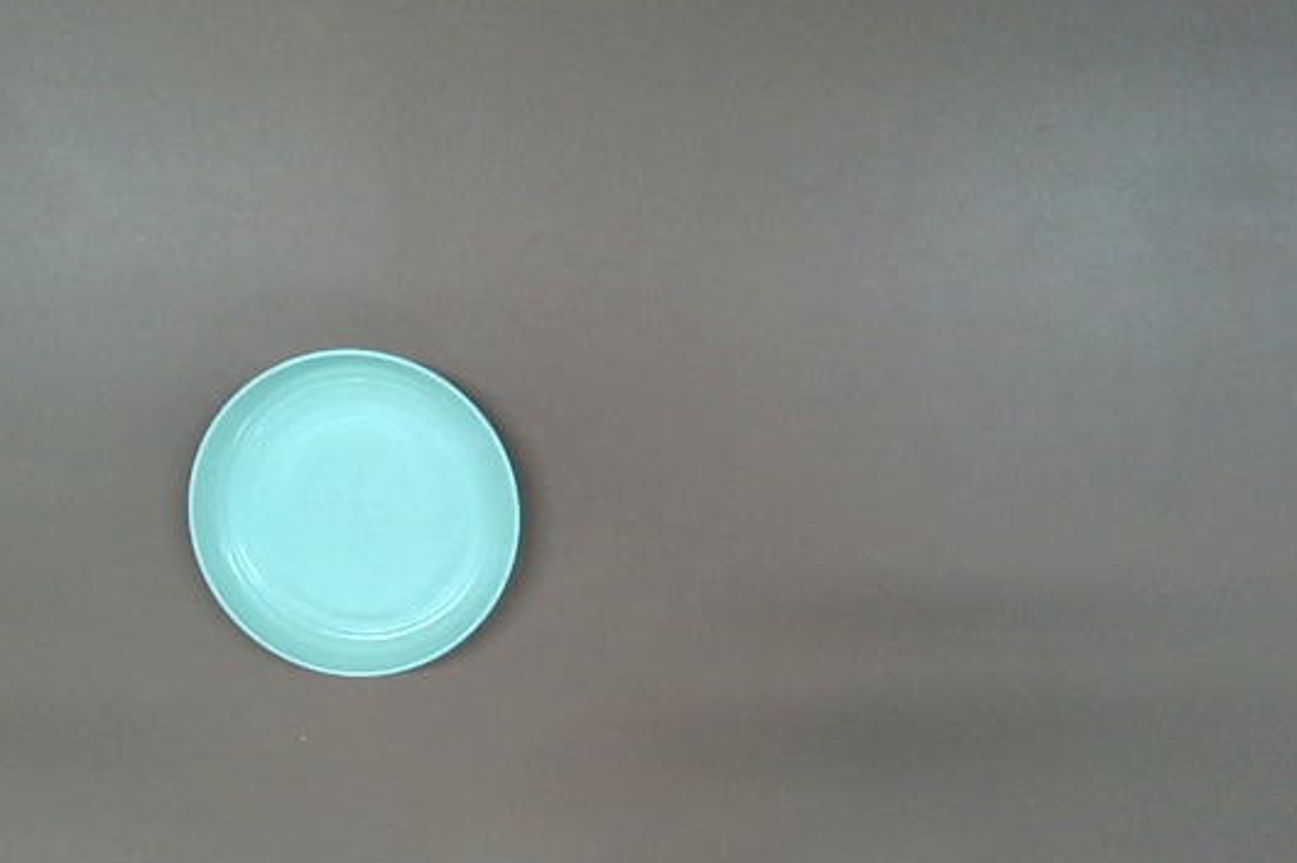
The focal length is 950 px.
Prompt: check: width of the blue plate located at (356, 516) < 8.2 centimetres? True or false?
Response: false

